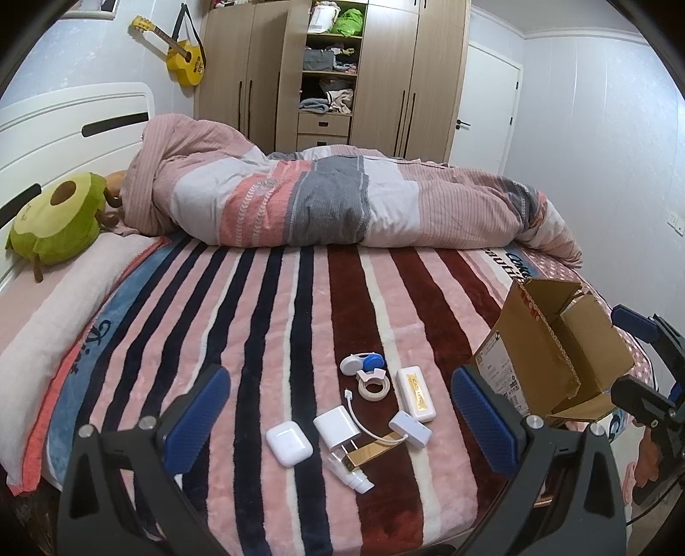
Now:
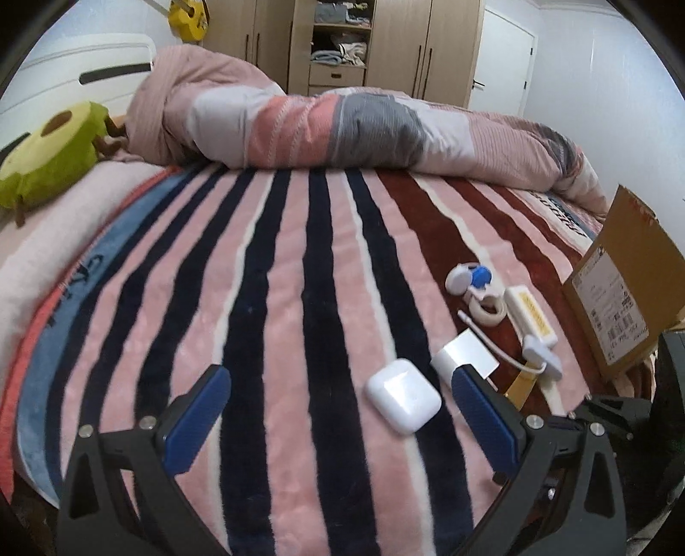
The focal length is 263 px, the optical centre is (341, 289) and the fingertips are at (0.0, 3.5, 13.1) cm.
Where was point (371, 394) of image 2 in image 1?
[268, 440]
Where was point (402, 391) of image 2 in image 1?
[286, 440]
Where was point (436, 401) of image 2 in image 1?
[308, 450]
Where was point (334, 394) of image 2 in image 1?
[248, 437]
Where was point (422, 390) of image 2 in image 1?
[300, 442]
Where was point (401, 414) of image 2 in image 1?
[283, 454]
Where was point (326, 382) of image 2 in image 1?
[244, 430]
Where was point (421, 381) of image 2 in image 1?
[300, 436]
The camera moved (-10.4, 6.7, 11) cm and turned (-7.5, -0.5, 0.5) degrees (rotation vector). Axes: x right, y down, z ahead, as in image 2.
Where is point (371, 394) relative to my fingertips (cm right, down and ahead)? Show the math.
In image 1: (268, 440)
Lens distortion: too large to triangulate
Estimated depth ~ 17.4 cm
Right of the camera ~ 2.1 cm
Down from the camera ~ 7.4 cm
Offset = (right, down, depth) - fingertips = (2.1, 7.4, 17.4) - (0.0, 3.5, 13.1) = (2.1, 3.9, 4.3) cm
Between the fingers? no
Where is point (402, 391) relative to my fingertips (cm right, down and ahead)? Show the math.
In image 1: (286, 440)
Lens distortion: too large to triangulate
Estimated depth ~ 17.1 cm
Right of the camera ~ 4.2 cm
Down from the camera ~ 7.1 cm
Offset = (right, down, depth) - fingertips = (4.2, 7.1, 17.1) - (0.0, 3.5, 13.1) = (4.2, 3.6, 4.0) cm
Between the fingers? no
